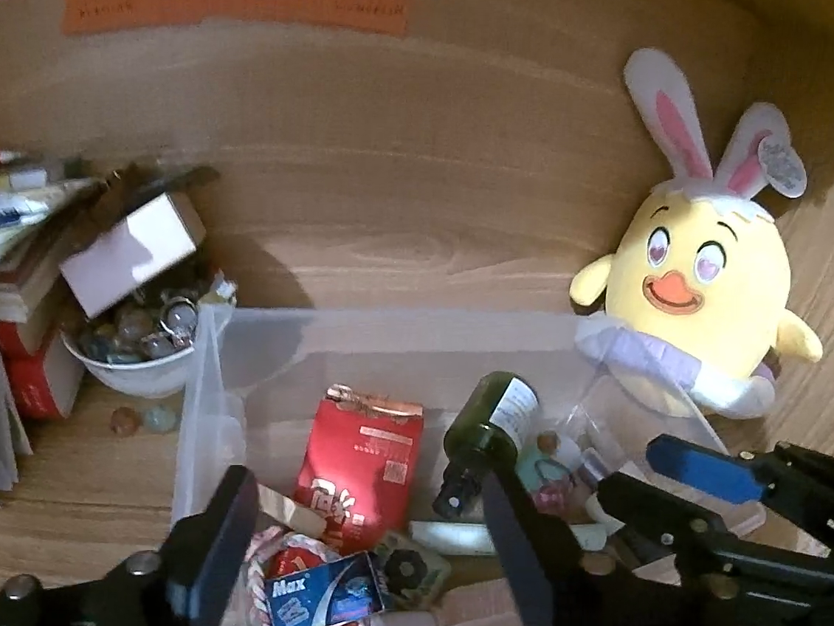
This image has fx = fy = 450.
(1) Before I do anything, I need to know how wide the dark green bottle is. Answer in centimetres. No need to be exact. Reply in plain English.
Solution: I'd put it at 4 cm.
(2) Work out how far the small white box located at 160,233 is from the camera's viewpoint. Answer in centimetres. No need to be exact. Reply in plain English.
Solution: Close to 21 cm.
